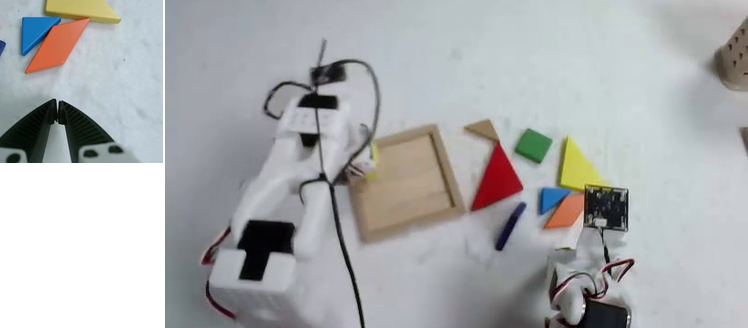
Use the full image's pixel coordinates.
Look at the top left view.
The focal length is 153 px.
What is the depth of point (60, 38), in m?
0.133
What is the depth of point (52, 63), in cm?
13.1
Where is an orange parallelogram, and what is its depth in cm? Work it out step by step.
Pixel: (57, 46)
Edge pixels: (45, 38), (70, 53)
Span in pixels = √((70 - 45)² + (53 - 38)²) = 29 px
Physical span ≈ 2.5 cm
Distance = focal length × physical span / span in pixels = 153 × 2.5 / 29 = 13.2 cm
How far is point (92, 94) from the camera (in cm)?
13.9
